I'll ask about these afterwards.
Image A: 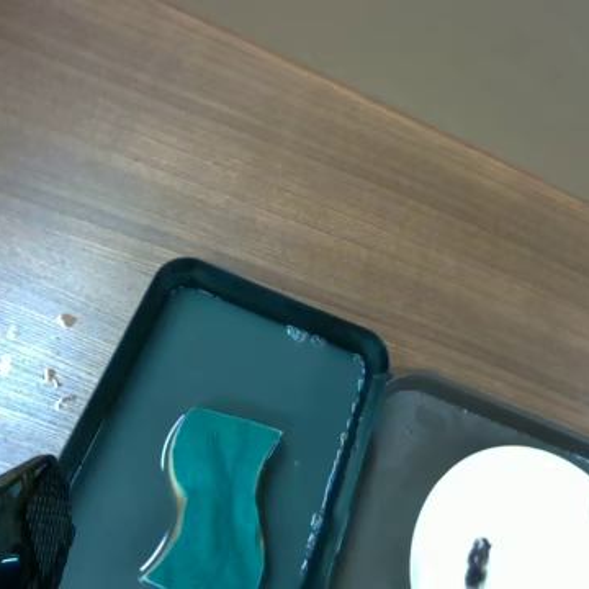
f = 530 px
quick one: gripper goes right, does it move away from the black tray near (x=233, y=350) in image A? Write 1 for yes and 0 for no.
1

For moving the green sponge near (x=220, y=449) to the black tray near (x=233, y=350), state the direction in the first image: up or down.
Up.

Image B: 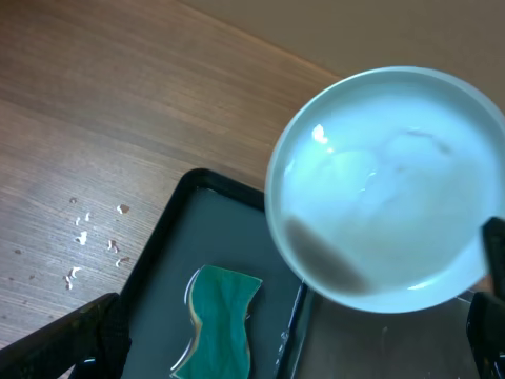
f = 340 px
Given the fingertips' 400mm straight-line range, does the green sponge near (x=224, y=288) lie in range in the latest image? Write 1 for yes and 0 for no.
1

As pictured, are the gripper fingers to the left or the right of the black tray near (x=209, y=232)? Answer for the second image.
Right.

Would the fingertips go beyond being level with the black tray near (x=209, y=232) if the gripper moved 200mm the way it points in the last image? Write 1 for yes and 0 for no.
0

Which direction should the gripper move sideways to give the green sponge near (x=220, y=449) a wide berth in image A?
Right.

